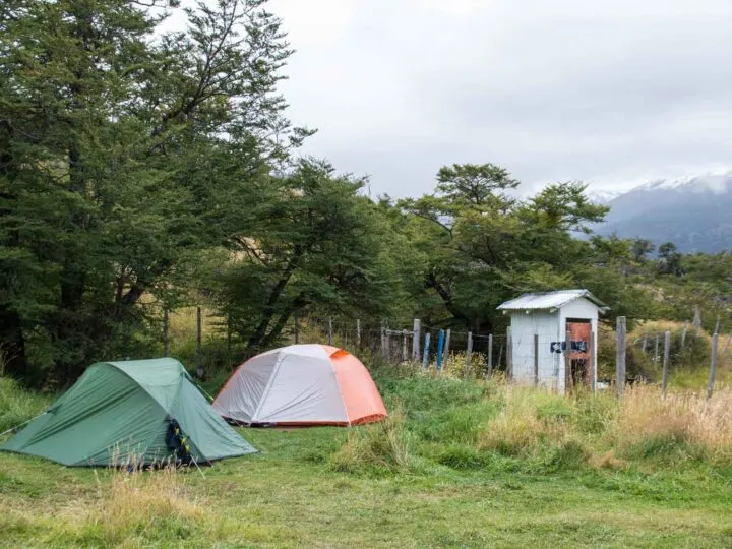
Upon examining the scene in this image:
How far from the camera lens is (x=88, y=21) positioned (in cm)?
1344

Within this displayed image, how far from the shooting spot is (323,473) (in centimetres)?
787

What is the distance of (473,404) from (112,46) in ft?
30.8

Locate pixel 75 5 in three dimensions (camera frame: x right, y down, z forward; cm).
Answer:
(-539, -500, 1295)

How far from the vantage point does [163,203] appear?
12430 millimetres

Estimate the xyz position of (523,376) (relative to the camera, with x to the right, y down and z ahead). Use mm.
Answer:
(3585, 2332, 15898)

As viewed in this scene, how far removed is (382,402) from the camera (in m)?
12.3

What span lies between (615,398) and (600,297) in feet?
36.5

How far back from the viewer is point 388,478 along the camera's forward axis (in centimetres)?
757

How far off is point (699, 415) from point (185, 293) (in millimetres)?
9164

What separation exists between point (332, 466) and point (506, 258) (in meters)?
15.6

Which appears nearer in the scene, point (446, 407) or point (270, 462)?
point (270, 462)

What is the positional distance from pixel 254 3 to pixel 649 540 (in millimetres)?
13677

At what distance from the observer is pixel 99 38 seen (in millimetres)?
13898

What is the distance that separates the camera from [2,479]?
23.1 feet

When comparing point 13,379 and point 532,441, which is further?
point 13,379

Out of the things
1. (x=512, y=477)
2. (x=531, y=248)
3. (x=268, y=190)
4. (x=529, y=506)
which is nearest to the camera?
(x=529, y=506)

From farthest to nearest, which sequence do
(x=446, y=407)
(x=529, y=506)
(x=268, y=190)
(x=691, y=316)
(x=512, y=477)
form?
(x=691, y=316) > (x=268, y=190) > (x=446, y=407) > (x=512, y=477) > (x=529, y=506)

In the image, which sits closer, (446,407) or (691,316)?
(446,407)

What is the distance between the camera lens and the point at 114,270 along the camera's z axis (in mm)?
12406

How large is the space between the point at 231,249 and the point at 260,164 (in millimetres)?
2050

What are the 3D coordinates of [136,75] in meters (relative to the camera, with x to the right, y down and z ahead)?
(-4.69, -4.06, 14.24)

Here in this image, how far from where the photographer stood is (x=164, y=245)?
41.7 ft
